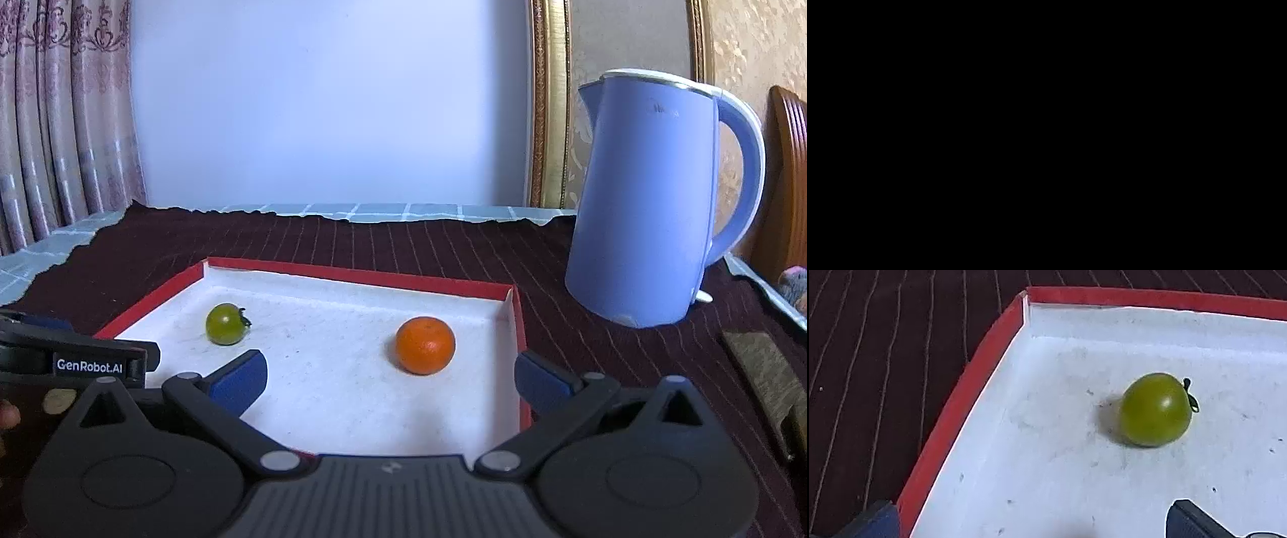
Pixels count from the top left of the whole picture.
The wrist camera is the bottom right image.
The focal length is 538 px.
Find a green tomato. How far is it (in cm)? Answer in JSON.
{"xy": [1155, 409], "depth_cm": 23.5}
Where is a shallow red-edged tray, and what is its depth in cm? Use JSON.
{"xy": [962, 399], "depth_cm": 24.3}
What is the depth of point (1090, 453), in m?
0.250
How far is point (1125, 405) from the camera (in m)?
0.242
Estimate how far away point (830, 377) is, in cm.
31.5
